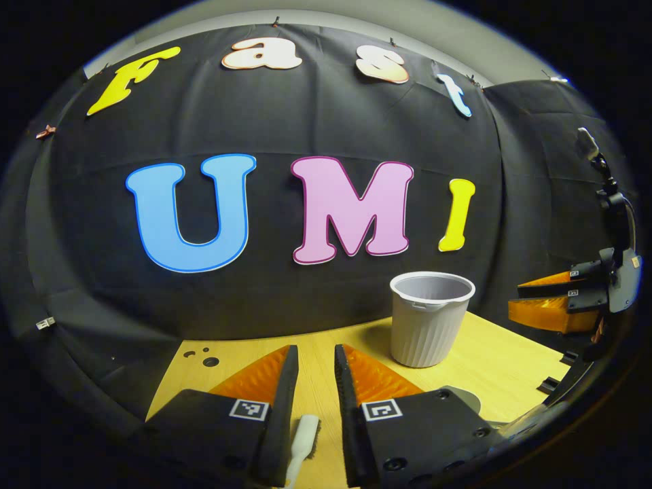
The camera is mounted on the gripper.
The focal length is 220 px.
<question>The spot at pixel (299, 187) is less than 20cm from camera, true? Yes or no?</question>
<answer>no</answer>
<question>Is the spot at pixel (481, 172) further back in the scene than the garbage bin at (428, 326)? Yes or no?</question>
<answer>yes</answer>
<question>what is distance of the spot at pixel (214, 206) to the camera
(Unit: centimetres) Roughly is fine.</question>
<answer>about 41cm</answer>
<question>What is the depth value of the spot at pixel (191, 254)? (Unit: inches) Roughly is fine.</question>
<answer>about 17in</answer>
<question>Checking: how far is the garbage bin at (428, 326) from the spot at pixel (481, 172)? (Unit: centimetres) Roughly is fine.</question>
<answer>about 64cm</answer>
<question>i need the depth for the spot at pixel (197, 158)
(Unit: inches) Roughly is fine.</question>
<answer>about 14in</answer>
